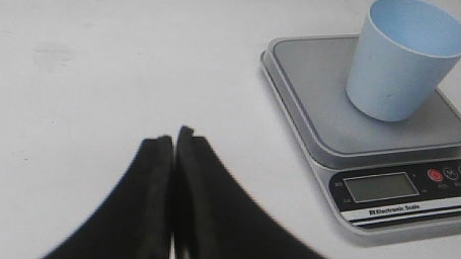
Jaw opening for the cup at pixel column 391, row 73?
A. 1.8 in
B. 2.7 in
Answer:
B
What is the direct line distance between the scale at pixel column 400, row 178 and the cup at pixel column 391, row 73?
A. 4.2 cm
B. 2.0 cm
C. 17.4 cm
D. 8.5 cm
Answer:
D
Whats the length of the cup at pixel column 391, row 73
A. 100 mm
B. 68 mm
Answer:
A
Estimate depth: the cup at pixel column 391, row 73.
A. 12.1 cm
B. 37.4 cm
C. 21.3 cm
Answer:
B
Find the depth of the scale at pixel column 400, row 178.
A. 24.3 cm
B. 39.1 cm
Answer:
B
